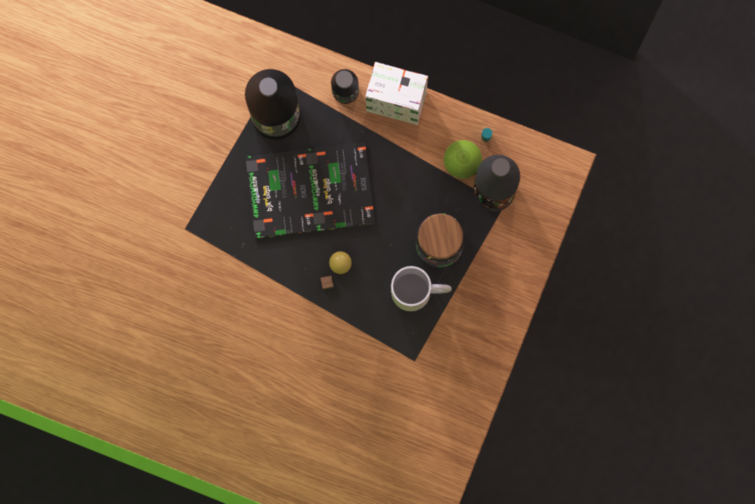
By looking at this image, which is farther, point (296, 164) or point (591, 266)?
point (591, 266)

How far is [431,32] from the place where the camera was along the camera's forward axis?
5571mm

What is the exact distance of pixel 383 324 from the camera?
4.87 m

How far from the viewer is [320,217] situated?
16.018 ft

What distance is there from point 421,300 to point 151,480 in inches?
34.89

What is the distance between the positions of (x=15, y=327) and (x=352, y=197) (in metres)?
0.65

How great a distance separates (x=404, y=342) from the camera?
4869 mm

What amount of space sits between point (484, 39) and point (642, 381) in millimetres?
766

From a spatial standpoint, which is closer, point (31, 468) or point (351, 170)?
point (351, 170)

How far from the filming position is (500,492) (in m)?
5.47

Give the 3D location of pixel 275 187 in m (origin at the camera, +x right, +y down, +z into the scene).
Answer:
(-0.183, -0.116, 4.889)

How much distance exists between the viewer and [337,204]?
488.5cm

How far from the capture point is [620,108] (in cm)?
555.2

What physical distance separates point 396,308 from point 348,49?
0.87 metres

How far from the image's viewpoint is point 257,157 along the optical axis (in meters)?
4.89

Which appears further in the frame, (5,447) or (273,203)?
(5,447)

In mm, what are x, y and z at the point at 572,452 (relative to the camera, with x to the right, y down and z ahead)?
(391, 402, 5477)

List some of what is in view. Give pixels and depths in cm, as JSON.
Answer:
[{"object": "bottle", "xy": [273, 104], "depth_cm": 464.5}]
